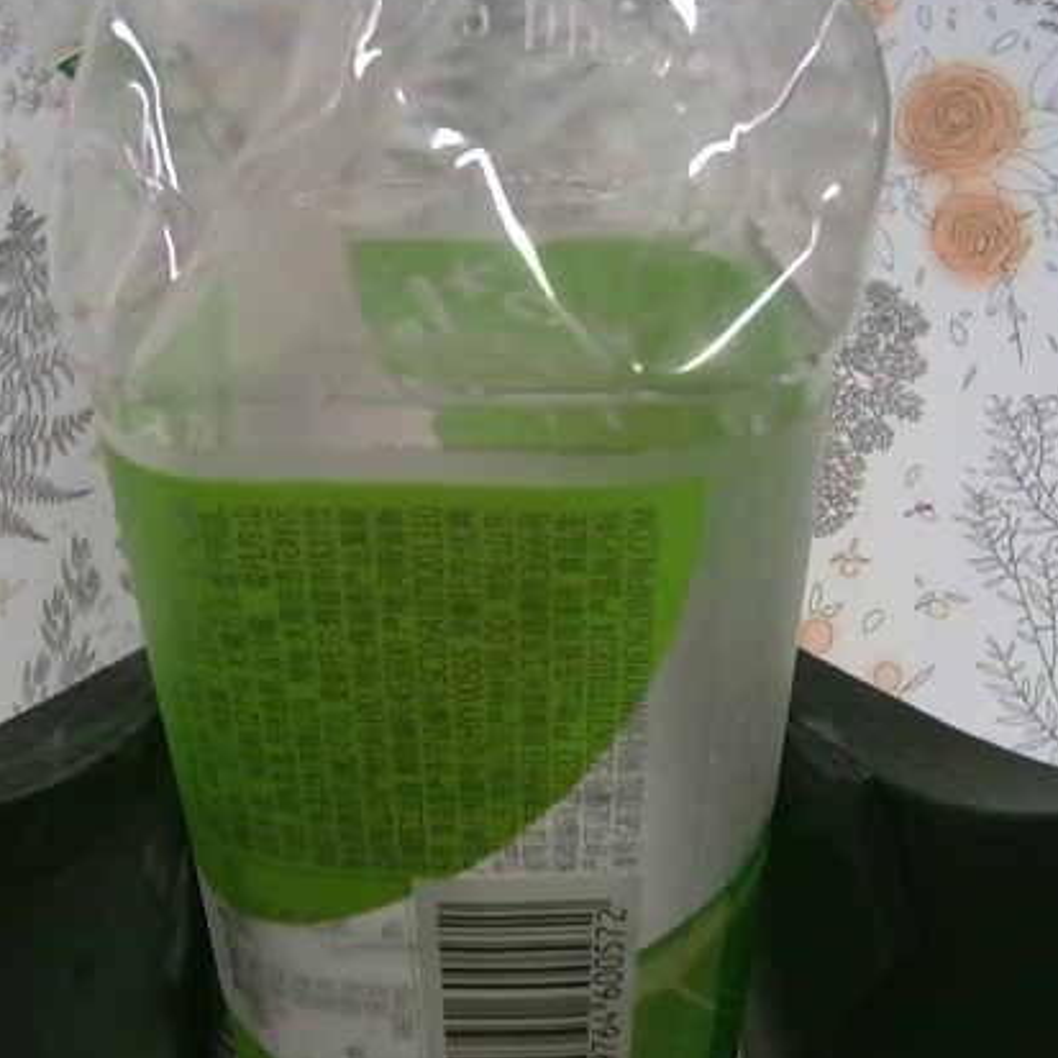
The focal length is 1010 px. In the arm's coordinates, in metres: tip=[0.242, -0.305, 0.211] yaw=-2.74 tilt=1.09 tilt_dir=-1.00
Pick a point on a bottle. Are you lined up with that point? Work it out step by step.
Bottle: at (436, 598)
Spot straight below the gripper: (482, 584)
Offset right in the image ~ 0.025 m, after correcting for the viewing angle (in raw pixels, the point is left of the landing spot)
Offset up in the image ~ -0.007 m
Image right, in the arm's axes = (cos(yaw), sin(yaw)) = (cos(-2.74), sin(-2.74)) = (-0.920, -0.391)
Image up, in the arm's axes = (-sin(yaw), cos(yaw)) = (0.391, -0.920)
Move = offset right * image right + offset up * image up = 0.025 * (-0.920, -0.391) + (-0.007) * (0.391, -0.920) = (-0.026, -0.003) m
New position = tip + move = (0.242, -0.305) + (-0.026, -0.003) = (0.216, -0.308) m
Distance to move = sqrt((-0.026)**2 + (-0.003)**2) = 0.026 m
Lined up (within 0.02 m)? 0.026 >= 0.02, so no
